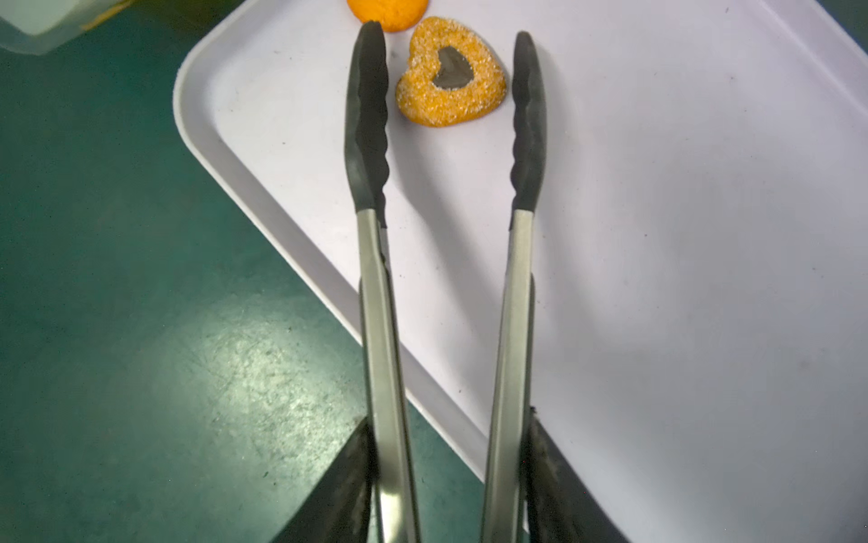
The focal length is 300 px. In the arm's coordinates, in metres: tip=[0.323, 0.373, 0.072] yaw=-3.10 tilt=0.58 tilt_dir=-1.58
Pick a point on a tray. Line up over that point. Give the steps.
Tray: at (700, 398)
Spot straight below the gripper: (443, 391)
Offset right in the picture ≈ 0.127 m
Offset up in the picture ≈ -0.004 m
Picture right, in the arm's axes = (cos(yaw), sin(yaw)) = (cos(-3.10), sin(-3.10)) = (-0.999, -0.042)
Picture up, in the arm's axes = (-sin(yaw), cos(yaw)) = (0.042, -0.999)
Move = offset right × picture right + offset up × picture up = 0.127 × (-0.999, -0.042) + (-0.004) × (0.042, -0.999) = (-0.127, -0.001) m
Target = tip + move = (0.323, 0.373) + (-0.127, -0.001) = (0.196, 0.372) m
Length of the move = √((-0.127)² + (-0.001)²) = 0.127 m
Lined up already (within 0.02 m)? 0.127 ≥ 0.02, so no
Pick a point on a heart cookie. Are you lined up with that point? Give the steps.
Heart cookie: at (450, 89)
Spot straight below the gripper: (443, 391)
Offset right in the picture ≈ 0.002 m
Offset up in the picture ≈ 0.135 m
Picture right, in the arm's axes = (cos(yaw), sin(yaw)) = (cos(-3.10), sin(-3.10)) = (-0.999, -0.042)
Picture up, in the arm's axes = (-sin(yaw), cos(yaw)) = (0.042, -0.999)
Move = offset right × picture right + offset up × picture up = 0.002 × (-0.999, -0.042) + 0.135 × (0.042, -0.999) = (0.004, -0.135) m
Target = tip + move = (0.323, 0.373) + (0.004, -0.135) = (0.327, 0.238) m
Length of the move = √(0.004² + (-0.135)²) = 0.135 m
Lined up (within 0.02 m)? 0.135 ≥ 0.02, so no
